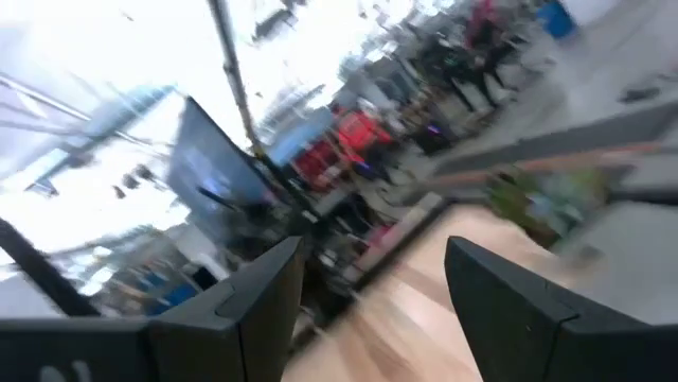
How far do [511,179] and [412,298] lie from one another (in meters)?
0.273

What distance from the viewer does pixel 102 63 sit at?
10.752 feet

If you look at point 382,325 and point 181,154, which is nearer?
point 382,325

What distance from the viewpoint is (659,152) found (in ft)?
5.932

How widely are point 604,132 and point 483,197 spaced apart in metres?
2.347

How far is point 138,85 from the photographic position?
3.583m

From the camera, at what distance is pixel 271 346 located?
7.5 centimetres

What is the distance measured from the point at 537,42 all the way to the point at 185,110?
18.911 ft

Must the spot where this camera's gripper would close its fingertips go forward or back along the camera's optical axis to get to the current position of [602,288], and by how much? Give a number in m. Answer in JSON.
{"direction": "forward", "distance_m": 0.242}

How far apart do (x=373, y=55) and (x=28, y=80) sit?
146.43 inches

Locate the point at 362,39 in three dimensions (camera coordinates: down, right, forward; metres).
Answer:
(-2.064, 0.255, 4.618)

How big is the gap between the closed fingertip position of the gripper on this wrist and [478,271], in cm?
3.4

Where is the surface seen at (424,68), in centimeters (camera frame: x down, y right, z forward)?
(-170.5, 110.6, 470.0)

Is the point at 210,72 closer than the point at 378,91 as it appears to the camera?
Yes

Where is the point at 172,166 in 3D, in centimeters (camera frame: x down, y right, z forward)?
(-10.8, -70.7, 139.9)

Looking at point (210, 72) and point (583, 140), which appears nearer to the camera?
point (583, 140)

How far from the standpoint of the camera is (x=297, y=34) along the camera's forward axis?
451.2cm

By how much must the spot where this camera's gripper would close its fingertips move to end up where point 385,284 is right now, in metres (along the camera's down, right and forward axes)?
(0.176, 0.076, 0.611)

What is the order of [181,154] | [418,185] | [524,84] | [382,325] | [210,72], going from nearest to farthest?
[382,325]
[181,154]
[210,72]
[418,185]
[524,84]

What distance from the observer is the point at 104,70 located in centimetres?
332.6

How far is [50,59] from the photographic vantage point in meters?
3.038

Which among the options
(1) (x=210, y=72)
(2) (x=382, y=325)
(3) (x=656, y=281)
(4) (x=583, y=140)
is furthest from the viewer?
(1) (x=210, y=72)

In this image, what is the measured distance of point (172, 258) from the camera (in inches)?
186.90

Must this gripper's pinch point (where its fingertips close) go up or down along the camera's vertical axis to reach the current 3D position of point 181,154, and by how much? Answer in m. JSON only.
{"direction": "up", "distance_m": 0.159}

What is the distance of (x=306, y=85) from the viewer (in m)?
4.616

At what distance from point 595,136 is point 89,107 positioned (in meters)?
4.553

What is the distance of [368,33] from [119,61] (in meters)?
2.976
